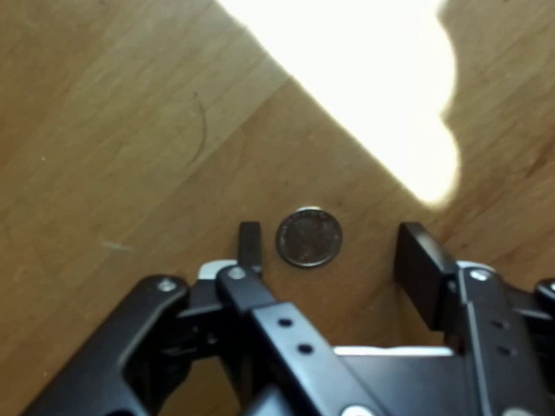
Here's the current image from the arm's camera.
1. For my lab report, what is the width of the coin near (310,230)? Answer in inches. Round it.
1 in
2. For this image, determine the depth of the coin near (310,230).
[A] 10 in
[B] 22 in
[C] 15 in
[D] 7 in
D
